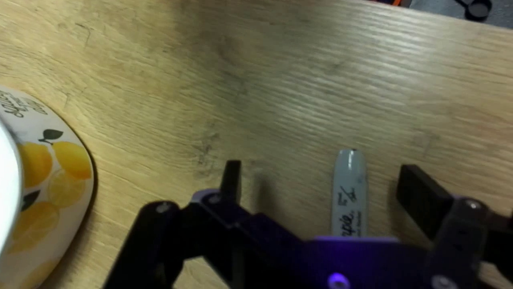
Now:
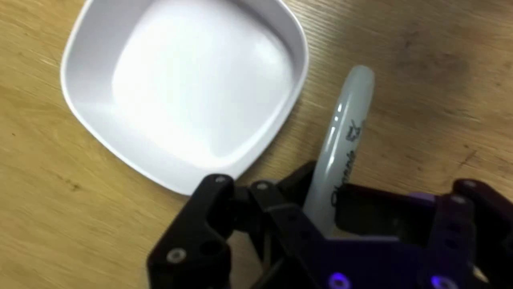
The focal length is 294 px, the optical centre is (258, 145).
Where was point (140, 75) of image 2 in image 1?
out of view
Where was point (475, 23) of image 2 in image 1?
[282, 120]
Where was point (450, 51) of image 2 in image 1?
[256, 157]
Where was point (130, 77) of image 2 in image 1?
out of view
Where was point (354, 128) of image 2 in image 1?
moved
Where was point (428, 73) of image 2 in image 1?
hidden
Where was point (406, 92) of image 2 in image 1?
hidden
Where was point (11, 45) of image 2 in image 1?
out of view
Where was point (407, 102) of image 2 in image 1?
hidden
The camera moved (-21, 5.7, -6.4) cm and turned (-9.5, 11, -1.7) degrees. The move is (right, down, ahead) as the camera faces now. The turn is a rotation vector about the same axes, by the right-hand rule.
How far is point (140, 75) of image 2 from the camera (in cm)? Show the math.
In image 1: out of view, so can't triangulate
Depth by eye ≈ 28.9 cm
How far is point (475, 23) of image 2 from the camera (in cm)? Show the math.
In image 1: (282, 120)
Lens distortion: small
With the camera's turn undone = (282, 120) rotated by (9.5, -11, 1.7) degrees = (227, 69)
Disparity in x = 227 - 475 = -248 px
Pixels from centre = 227 - 258 = -31 px
Depth = (focal length × move right - pixels from centre × move ahead) / disparity = (294 × (-21) - (-31) × (-6.4)) / (-248) = (-6174 - 198.4) / (-248) = -6372.4 / (-248) = 25.7 cm
